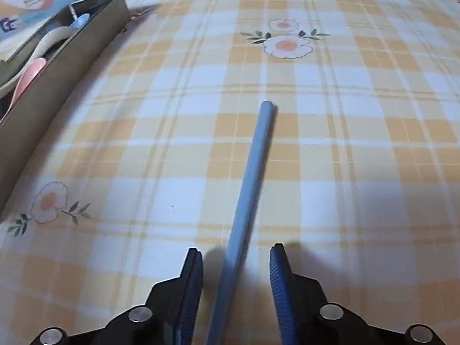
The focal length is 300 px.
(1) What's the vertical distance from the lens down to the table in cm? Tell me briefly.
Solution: The lens's height over the table is 12.8cm.
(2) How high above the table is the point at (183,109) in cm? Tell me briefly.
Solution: Measured up from the table, the point at (183,109) is at 0.0cm.
